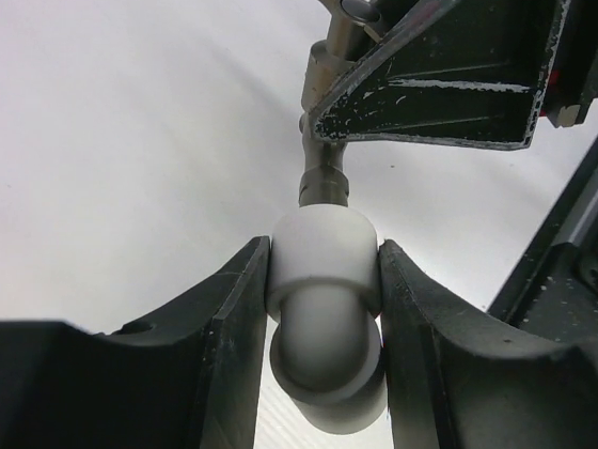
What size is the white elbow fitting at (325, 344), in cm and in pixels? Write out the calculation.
Actual span ~ 7.0 cm
Edges: (318, 204), (330, 432)
Apparent span = sqrt((330 - 318)**2 + (432 - 204)**2) = 228 px
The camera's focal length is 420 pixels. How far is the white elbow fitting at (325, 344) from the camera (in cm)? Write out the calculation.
Depth = focal length * actual span / apparent span = 420 * 7.0 / 228 = 12.9 cm
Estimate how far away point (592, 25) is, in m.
0.12
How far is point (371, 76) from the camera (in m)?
0.14
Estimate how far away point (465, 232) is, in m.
0.33
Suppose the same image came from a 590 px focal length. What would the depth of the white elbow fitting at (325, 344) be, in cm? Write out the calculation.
Depth = focal length * actual span / apparent span = 590 * 7.0 / 228 = 18.1 cm
